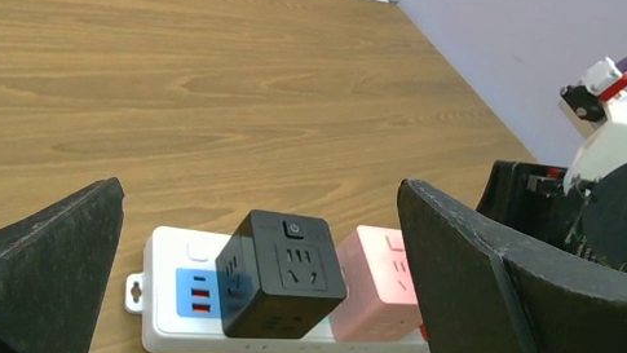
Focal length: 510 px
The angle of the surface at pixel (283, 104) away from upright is 90°.
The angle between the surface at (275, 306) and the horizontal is 88°.
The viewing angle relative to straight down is 51°.
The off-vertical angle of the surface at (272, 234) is 89°.
